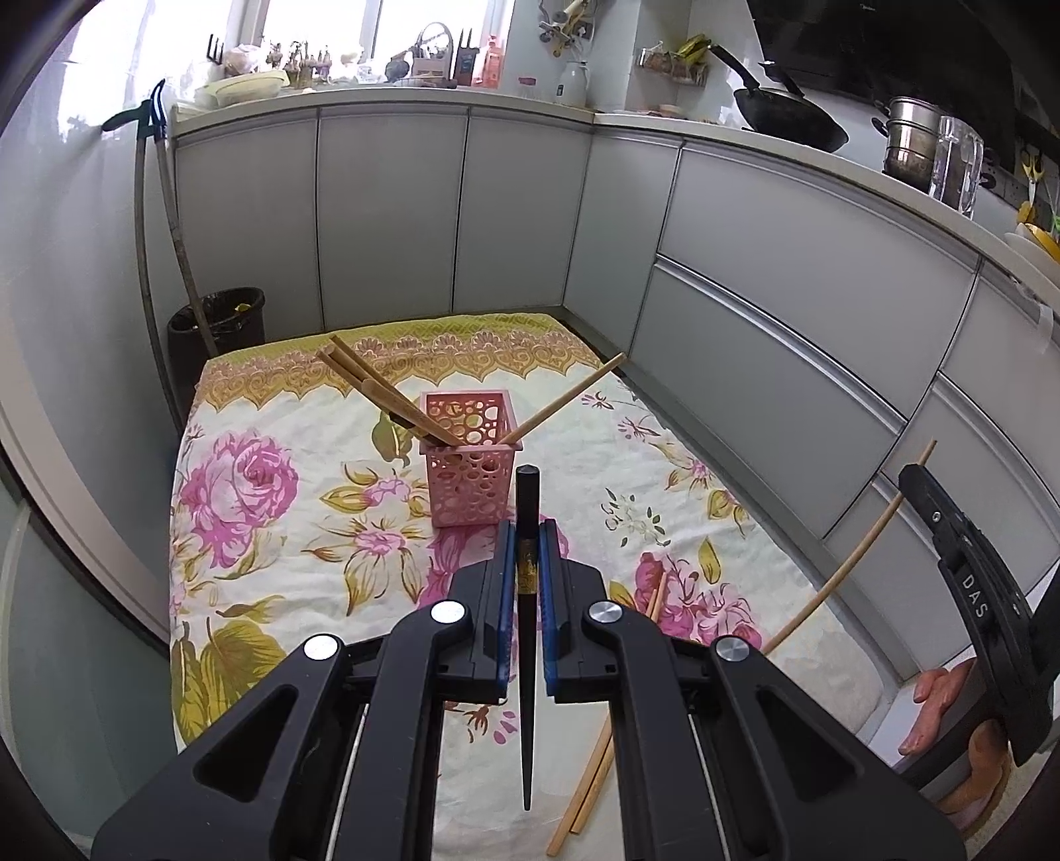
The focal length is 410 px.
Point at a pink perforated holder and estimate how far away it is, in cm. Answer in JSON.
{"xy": [469, 479], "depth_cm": 32.4}
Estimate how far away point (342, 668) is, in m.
0.062
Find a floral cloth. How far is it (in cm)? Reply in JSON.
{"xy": [303, 530], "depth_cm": 32.5}
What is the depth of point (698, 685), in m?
0.062
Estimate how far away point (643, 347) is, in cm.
109.8
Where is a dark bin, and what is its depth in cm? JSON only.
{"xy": [237, 330], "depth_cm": 67.7}
